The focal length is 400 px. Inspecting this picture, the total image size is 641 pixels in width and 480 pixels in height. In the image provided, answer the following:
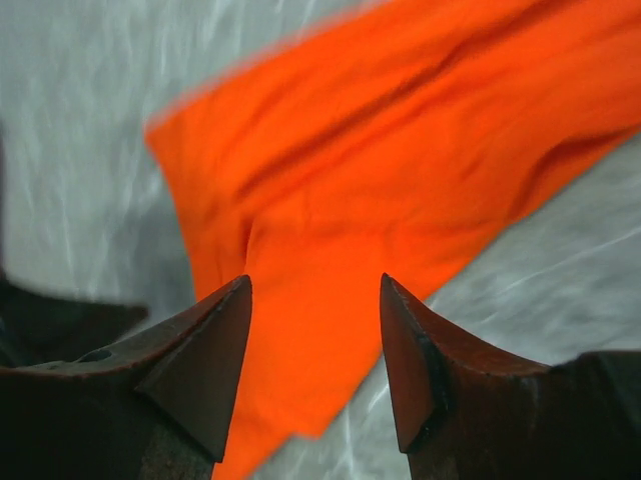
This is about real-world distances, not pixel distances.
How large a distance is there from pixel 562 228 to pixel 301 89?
0.657 feet

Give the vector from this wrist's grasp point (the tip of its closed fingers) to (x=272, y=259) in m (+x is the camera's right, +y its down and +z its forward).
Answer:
(-0.035, -0.003, 0.138)

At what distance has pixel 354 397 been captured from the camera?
0.30m

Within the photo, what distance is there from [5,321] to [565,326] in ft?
1.13

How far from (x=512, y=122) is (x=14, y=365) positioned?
0.33 metres

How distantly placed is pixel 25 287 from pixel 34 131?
22.7 cm

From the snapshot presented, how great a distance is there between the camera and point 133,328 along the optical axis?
289 millimetres

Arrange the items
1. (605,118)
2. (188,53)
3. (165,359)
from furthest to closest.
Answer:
(188,53)
(605,118)
(165,359)

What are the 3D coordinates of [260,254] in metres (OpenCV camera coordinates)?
(-0.050, 0.012, 0.289)

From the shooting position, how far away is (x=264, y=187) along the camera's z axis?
0.29 meters

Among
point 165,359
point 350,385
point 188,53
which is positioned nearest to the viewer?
point 165,359

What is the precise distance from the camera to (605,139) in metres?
0.23

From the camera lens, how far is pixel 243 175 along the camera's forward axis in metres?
0.30

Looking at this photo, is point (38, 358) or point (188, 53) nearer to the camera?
point (38, 358)

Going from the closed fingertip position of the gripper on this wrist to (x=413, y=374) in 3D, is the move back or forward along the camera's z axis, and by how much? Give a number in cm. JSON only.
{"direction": "back", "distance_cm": 5.7}

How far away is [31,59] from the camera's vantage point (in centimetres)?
37.8

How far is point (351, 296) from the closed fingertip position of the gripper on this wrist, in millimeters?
134

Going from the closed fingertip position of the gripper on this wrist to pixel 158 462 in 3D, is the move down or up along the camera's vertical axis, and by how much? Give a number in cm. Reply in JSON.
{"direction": "down", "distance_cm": 2.5}

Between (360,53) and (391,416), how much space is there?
0.870 feet

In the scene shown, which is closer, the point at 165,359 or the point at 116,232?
the point at 165,359

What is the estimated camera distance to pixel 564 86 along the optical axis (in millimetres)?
240

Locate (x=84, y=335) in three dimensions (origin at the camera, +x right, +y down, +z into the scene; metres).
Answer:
(-0.163, 0.066, 0.261)

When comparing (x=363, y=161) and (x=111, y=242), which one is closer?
(x=363, y=161)

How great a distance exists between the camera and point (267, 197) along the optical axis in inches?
11.30

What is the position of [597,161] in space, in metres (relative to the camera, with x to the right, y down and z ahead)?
(0.165, -0.047, 0.239)

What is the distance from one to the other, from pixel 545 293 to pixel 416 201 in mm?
103

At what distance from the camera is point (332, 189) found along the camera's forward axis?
0.28 metres
